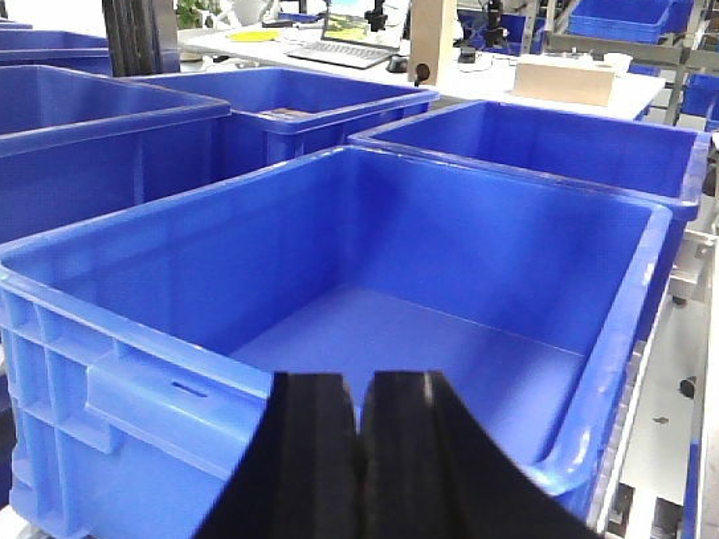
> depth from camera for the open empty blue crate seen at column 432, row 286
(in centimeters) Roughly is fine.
~67 cm
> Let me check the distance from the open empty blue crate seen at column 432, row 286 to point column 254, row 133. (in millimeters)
~279 mm
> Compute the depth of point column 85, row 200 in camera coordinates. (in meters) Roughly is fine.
~0.61 m
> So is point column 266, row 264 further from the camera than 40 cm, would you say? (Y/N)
Y
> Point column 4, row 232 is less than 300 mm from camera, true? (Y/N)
N
